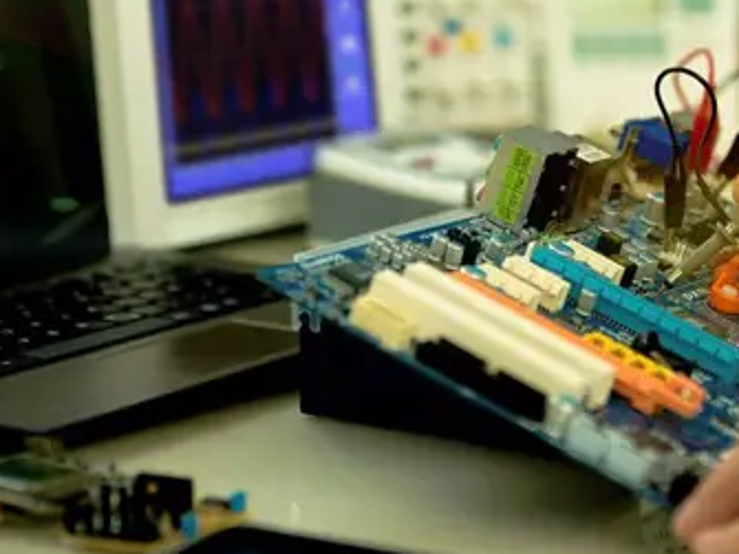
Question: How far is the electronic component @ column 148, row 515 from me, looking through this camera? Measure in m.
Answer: 1.13 m.

